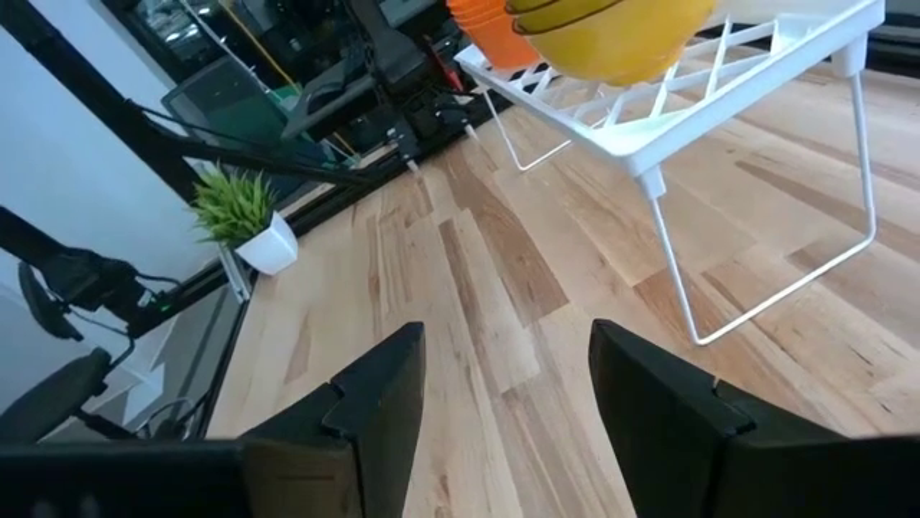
Prompt: would 180 mm of forward travel leave the gripper short of the tray leg located at (x=653, y=184)
Answer yes or no.
Response: no

Prompt: In the camera's picture, would you move the gripper up or down to point at the tray leg located at (x=653, y=184)?
Response: up

Prompt: Should the end effector go left or right so it's aligned with the tray leg located at (x=653, y=184)?
Response: right

